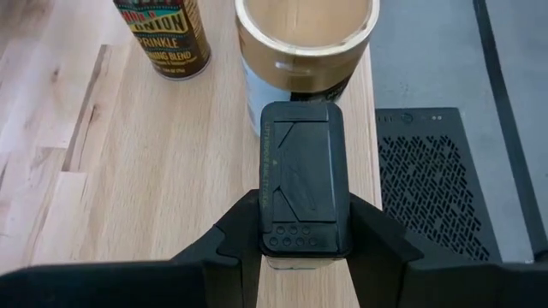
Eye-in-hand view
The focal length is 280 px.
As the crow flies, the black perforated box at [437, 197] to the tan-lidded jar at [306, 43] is 534 mm.
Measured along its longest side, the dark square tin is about 55 mm.
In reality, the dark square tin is 30 mm wide.
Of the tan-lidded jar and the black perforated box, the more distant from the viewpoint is the black perforated box.
